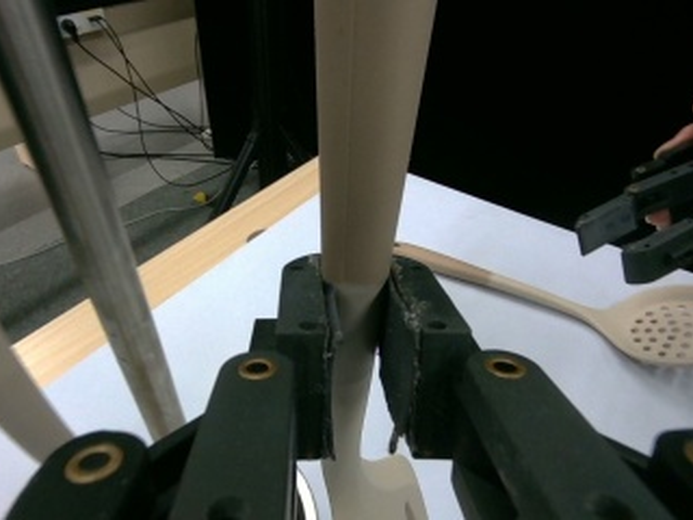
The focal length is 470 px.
<question>farther from camera: the spot at (195, 50) than the spot at (499, 339)? (yes/no)</question>
<answer>Yes.</answer>
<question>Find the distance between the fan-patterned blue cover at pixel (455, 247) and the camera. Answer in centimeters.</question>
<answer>No fan-patterned blue cover in view.</answer>
<question>Where in the image can you see a perforated spoon?</question>
<answer>(683, 326)</answer>
<question>The spot at (306, 332) from the spot at (85, 395), distance? Answer in centimeters.</question>
<answer>38.8 centimetres.</answer>
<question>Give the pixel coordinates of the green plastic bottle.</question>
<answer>No green plastic bottle visible.</answer>
